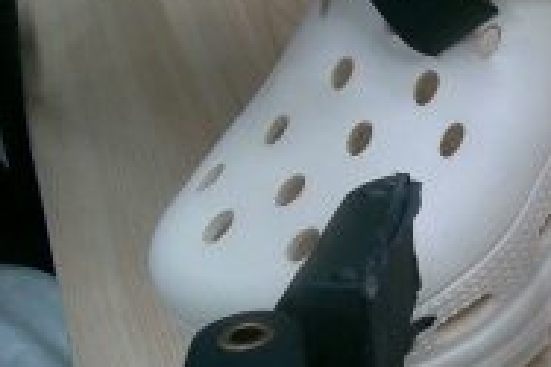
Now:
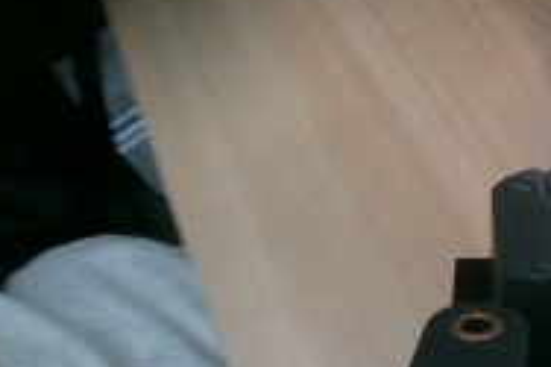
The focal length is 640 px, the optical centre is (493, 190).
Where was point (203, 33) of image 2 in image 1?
[98, 102]
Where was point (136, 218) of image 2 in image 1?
[24, 252]
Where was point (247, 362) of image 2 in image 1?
[88, 362]
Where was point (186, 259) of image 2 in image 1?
[56, 284]
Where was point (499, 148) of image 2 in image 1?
hidden
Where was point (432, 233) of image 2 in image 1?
hidden
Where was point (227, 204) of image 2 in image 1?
[94, 238]
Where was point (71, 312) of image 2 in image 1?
out of view
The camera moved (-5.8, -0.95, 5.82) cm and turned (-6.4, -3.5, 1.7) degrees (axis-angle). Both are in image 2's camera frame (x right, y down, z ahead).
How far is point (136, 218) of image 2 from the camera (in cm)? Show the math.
In image 1: (24, 252)
Lens distortion: too large to triangulate
Estimated depth ≈ 24.3 cm
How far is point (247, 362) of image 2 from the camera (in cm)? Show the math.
In image 1: (88, 362)
Lens distortion: small
Corrected for the turn = (88, 362) rotated by (6.4, 3.5, -1.7) degrees = (153, 293)
Shift in x = 153 − 247 = -94 px
Pixels from centre = 153 − 493 = -340 px
Depth = (focal length × move right − pixels from centre × move ahead) ÷ shift = (640 × (-5.8) − (-340) × 5.82) ÷ (-94) = (-3712 − (-1978.8)) ÷ (-94) = -1733.2 ÷ (-94) = 18.4 cm
